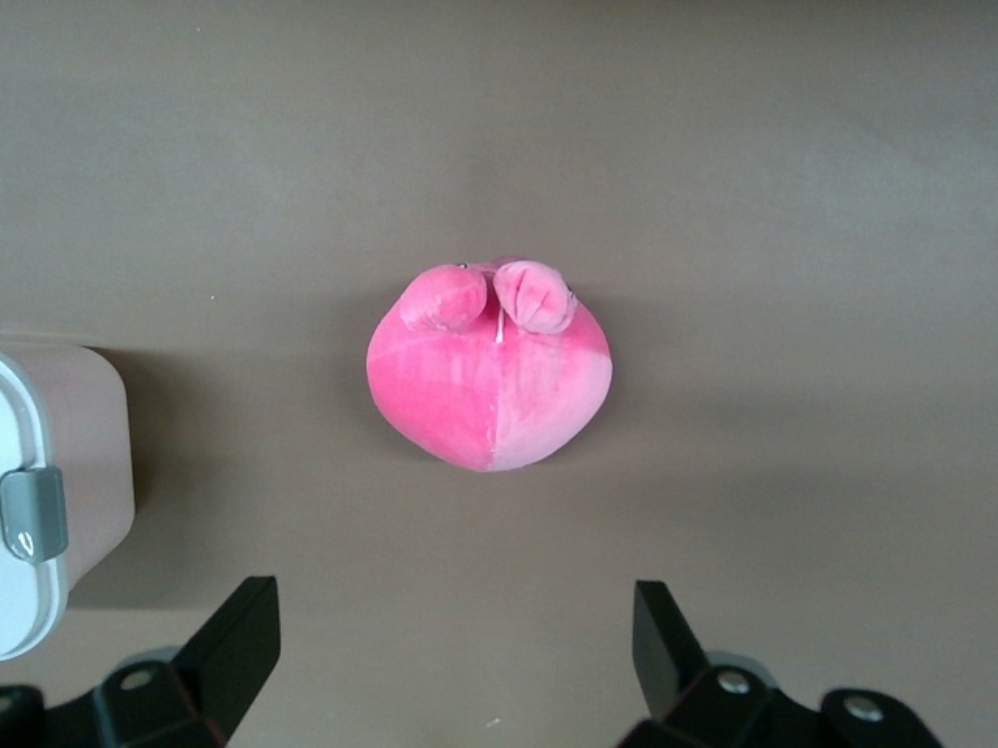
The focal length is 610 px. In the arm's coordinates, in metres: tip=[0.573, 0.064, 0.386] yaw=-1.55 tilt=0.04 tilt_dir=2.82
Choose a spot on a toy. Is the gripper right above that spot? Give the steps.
Toy: pixel (491, 370)
Going straight down, the gripper lands at: (487, 409)
Gap right in the image ≈ 0.003 m
Gap up in the image ≈ 0.028 m
Image right, in the arm's axes = (cos(yaw), sin(yaw)) = (cos(-1.55), sin(-1.55)) = (0.021, -1.000)
Image up, in the arm's axes = (-sin(yaw), cos(yaw)) = (1.000, 0.021)
Move = gap right × image right + gap up × image up = 0.003 × (0.021, -1.000) + 0.028 × (1.000, 0.021) = (0.028, -0.002) m
Target = tip + move = (0.573, 0.064) + (0.028, -0.002) = (0.601, 0.062) m
Length of the move = √(0.028² + (-0.002)²) = 0.028 m
Lined up (within 0.02 m)? 0.028 ≥ 0.02, so no
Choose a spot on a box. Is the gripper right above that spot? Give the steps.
Box: pixel (55, 499)
Going straight down, the gripper lands at: (487, 409)
Gap right in the image ≈ -0.304 m
Gap up in the image ≈ -0.062 m
Image right, in the arm's axes = (cos(yaw), sin(yaw)) = (cos(-1.55), sin(-1.55)) = (0.021, -1.000)
Image up, in the arm's axes = (-sin(yaw), cos(yaw)) = (1.000, 0.021)
Move = gap right × image right + gap up × image up = -0.304 × (0.021, -1.000) + (-0.062) × (1.000, 0.021) = (-0.068, 0.303) m
Target = tip + move = (0.573, 0.064) + (-0.068, 0.303) = (0.505, 0.367) m
Length of the move = √((-0.068)² + 0.303²) = 0.311 m
Lined up (within 0.02 m)? 0.311 ≥ 0.02, so no
